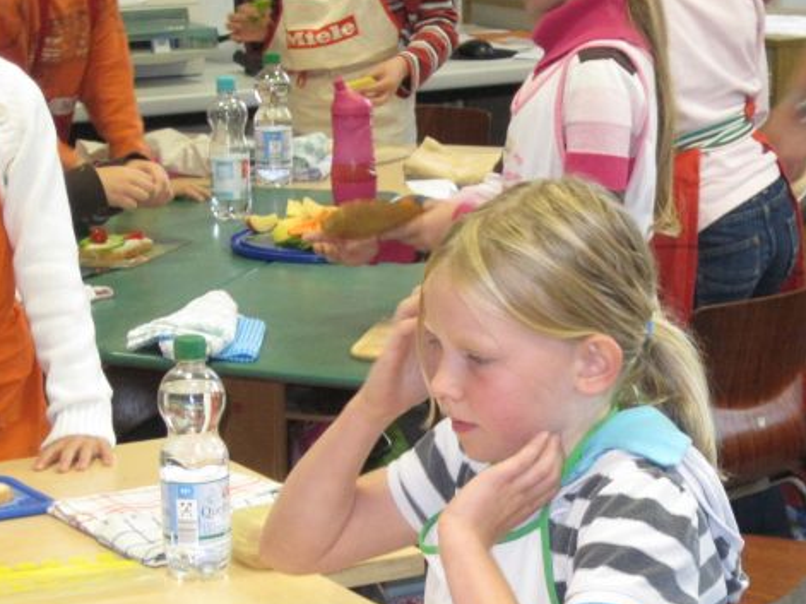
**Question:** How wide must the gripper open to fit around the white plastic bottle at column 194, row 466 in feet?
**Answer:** 0.2

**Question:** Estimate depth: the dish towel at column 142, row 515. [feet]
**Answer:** 9.0

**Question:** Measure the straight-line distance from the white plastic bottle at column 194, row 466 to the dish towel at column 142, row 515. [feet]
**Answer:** 0.3

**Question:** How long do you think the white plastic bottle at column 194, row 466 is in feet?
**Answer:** 0.7

